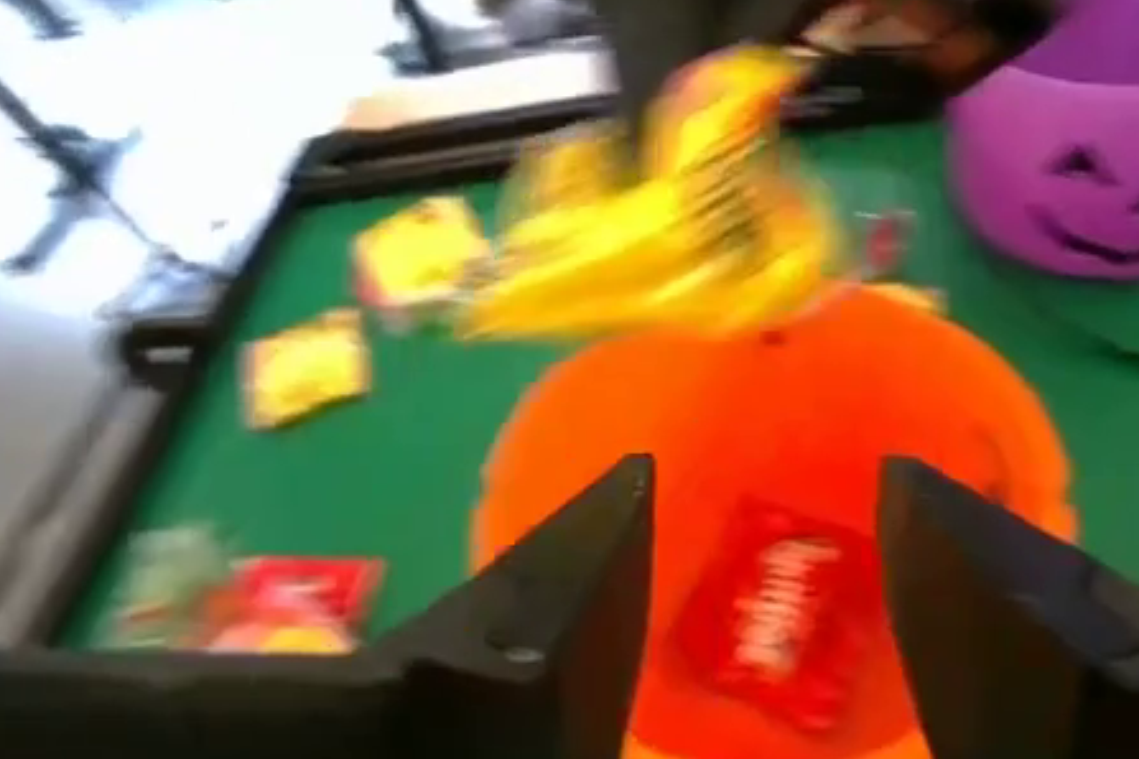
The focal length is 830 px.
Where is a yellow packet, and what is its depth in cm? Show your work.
Location: (304, 362)
Edge pixels: (244, 391), (366, 345)
Size in the image = sqrt((366 - 244)^2 + (391 - 345)^2) = 130 px
True size: about 8.5 cm
Distance from the camera = focal length * true size / size in the image = 830 * 8.5 / 130 = 54.3 cm
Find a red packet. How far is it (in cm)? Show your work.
Location: (778, 617)
Edge pixels: (744, 700), (826, 522)
Size in the image = sqrt((826 - 744)^2 + (700 - 522)^2) = 196 px
True size: about 8.5 cm
Distance from the camera = focal length * true size / size in the image = 830 * 8.5 / 196 = 36.0 cm
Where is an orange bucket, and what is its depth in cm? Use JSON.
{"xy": [768, 416], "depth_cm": 35.0}
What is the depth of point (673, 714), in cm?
34.1
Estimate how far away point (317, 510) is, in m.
0.463
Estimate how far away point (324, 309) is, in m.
0.580
